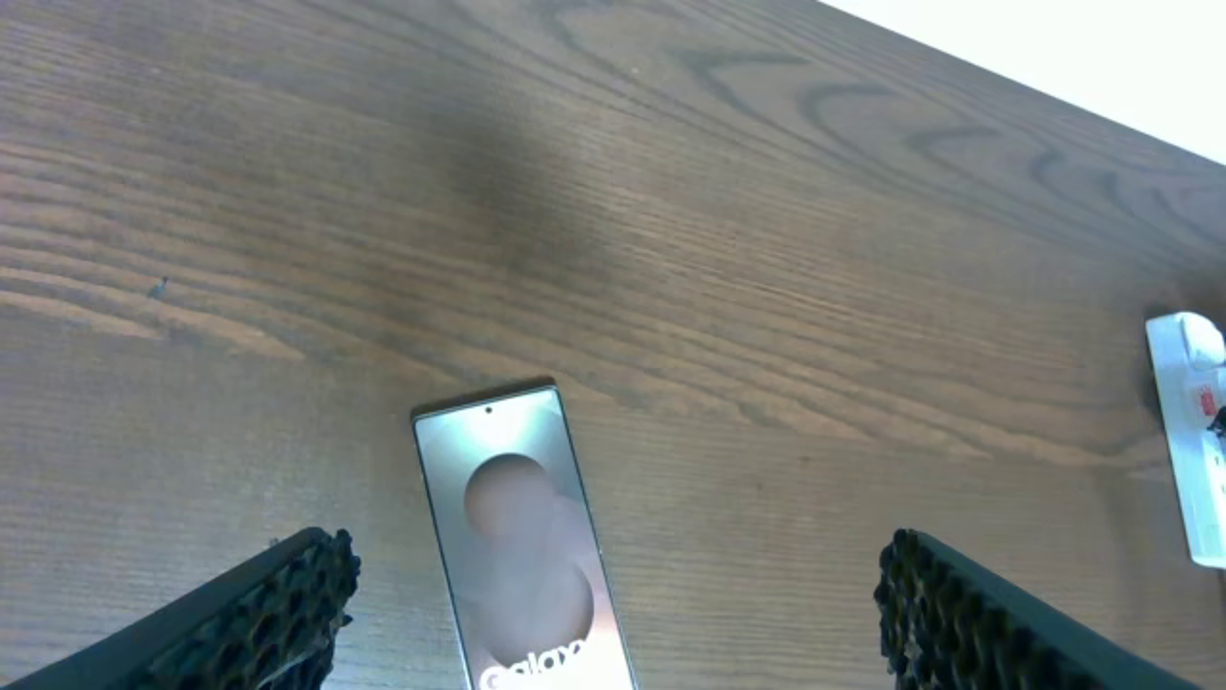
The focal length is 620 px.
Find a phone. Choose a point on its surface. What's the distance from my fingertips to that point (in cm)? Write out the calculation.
Where the fingertips would meet: at (612, 566), depth ≈ 9.5 cm
Phone: at (543, 641), depth ≈ 30.0 cm
Ahead = object depth - fingertip depth = 30.0 - 9.5 = 20.5 cm
Right of the fingertips ≈ -3.6 cm
Down from the fingertips ≈ 10.9 cm
Total distance = √(ahead² + right² + down²) = √(20.5² + (-3.6)² + 10.9²) = 23.5 cm
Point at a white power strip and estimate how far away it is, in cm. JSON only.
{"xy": [1184, 338], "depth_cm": 51.3}
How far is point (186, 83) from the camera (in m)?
0.314
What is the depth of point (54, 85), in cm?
29.3
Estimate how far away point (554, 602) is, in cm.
30.6
